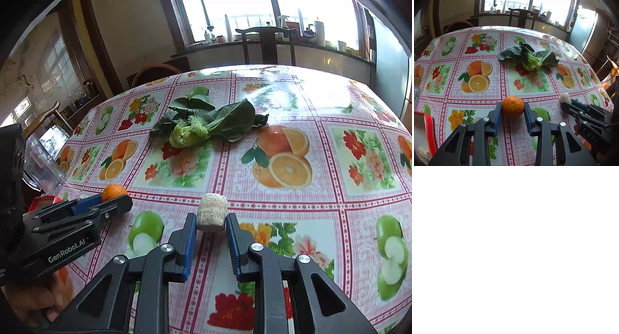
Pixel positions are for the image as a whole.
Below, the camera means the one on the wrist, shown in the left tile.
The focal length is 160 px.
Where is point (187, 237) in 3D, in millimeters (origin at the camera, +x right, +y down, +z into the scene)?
(-14, 37, 90)

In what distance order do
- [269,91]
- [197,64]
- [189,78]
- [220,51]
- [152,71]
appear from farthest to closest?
1. [152,71]
2. [197,64]
3. [220,51]
4. [189,78]
5. [269,91]

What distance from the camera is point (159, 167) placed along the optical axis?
0.639 feet

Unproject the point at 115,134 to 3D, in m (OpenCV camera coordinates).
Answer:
(-0.195, -0.089, 0.279)

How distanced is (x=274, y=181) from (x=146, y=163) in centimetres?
16.5

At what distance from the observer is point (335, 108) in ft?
0.550

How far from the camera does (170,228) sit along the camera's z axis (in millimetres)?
137

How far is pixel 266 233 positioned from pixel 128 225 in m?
0.138

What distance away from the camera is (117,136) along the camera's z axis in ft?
0.896

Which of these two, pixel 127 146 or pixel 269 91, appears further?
pixel 127 146

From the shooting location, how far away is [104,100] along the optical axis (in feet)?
3.883

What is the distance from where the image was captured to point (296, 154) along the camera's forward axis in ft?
0.504

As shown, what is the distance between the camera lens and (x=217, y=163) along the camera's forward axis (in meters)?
0.174

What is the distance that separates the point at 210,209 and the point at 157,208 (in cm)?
6.9

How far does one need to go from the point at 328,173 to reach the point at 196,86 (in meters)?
0.268

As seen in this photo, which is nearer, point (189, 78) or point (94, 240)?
point (94, 240)

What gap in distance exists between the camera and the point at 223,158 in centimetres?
17.8

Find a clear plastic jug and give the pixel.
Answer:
[45,164]
